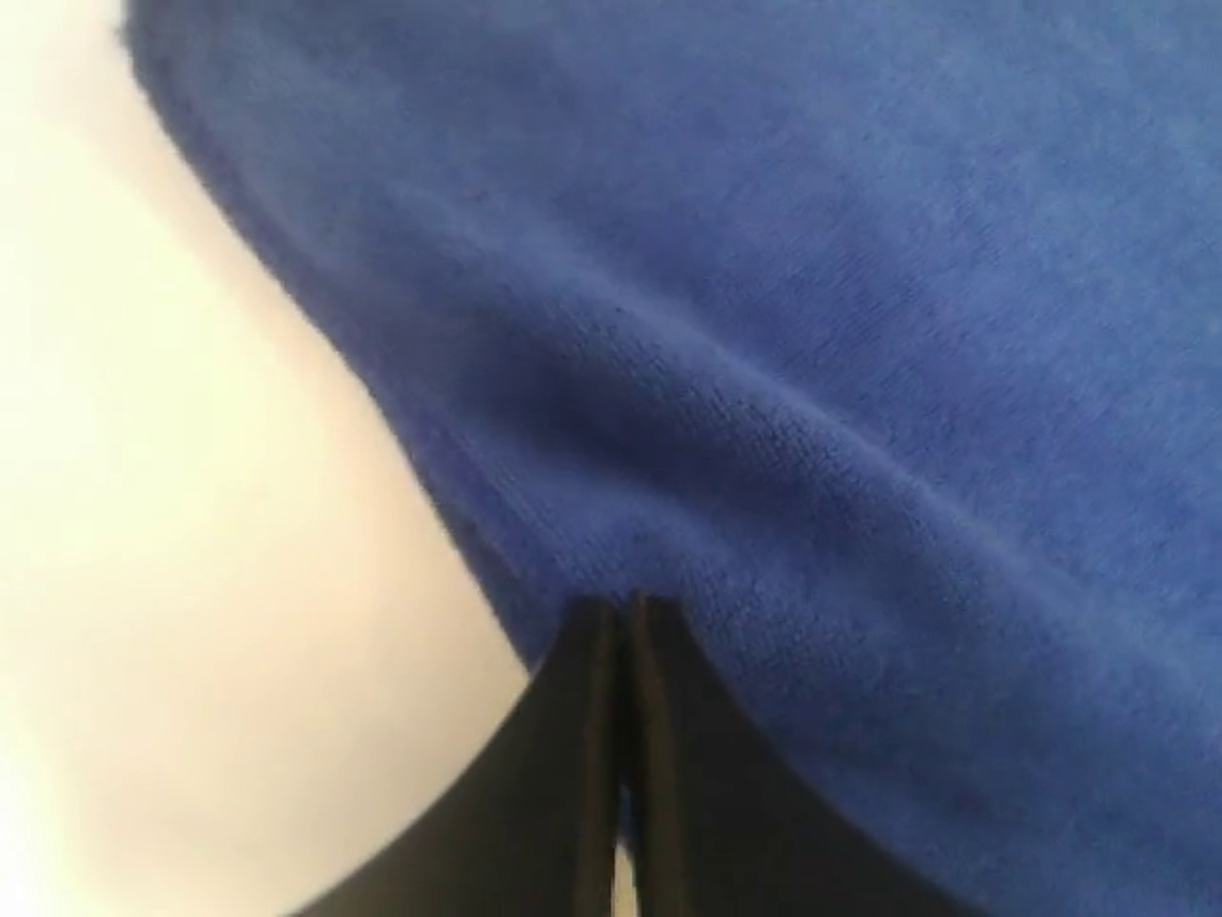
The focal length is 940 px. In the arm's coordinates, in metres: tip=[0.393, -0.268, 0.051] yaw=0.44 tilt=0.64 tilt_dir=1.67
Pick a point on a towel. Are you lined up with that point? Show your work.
Towel: pixel (860, 287)
Spot straight below the gripper: (620, 666)
Gap right in the image: about 0.040 m
Gap up in the image: about 0.057 m
Image right, in the arm's axes = (cos(yaw), sin(yaw)) = (cos(0.44), sin(0.44)) = (0.905, 0.426)
Image up, in the arm's axes = (-sin(yaw), cos(yaw)) = (-0.426, 0.905)
Move = gap right * image right + gap up * image up = 0.040 * (0.905, 0.426) + 0.057 * (-0.426, 0.905) = (0.012, 0.069) m
New position = tip + move = (0.393, -0.268) + (0.012, 0.069) = (0.405, -0.199) m
Length of the move = sqrt(0.012^2 + 0.069^2) = 0.070 m
Lined up (within 0.02 m)? 0.070 >= 0.02, so no
